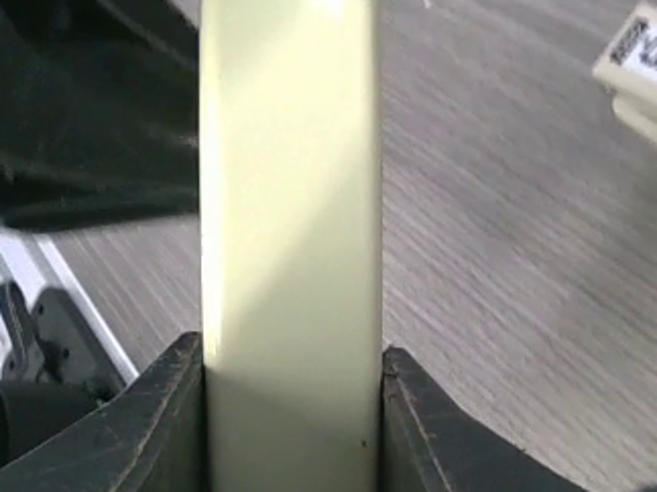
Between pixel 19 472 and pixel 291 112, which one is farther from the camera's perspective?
pixel 291 112

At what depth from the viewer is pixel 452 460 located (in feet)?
0.29

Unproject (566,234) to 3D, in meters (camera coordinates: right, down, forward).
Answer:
(0.077, -0.004, 0.259)

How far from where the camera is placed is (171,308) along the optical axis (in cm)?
38.5

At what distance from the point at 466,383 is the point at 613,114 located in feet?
0.33

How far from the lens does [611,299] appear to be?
246mm

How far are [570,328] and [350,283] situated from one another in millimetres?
151

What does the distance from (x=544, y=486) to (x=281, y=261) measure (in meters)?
0.05

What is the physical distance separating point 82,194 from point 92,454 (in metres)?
0.12

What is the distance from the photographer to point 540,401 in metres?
0.25

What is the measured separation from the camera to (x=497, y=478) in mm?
84

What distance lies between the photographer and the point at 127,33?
0.563 feet

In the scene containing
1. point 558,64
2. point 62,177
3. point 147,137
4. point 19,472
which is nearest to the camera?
point 19,472

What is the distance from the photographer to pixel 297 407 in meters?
0.12

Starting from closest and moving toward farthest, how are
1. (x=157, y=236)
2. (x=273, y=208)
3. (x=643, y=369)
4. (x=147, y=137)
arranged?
(x=273, y=208) < (x=147, y=137) < (x=643, y=369) < (x=157, y=236)

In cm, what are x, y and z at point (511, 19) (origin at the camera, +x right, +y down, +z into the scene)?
(6.5, -8.1, 28.9)

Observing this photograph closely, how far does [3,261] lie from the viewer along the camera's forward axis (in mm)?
504

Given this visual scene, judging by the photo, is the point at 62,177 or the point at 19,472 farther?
the point at 62,177

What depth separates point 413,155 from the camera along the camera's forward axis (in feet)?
1.00

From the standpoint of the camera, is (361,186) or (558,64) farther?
(558,64)

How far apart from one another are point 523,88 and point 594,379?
4.05 inches

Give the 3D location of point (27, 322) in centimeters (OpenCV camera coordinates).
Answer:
(-17.5, 4.4, 45.7)
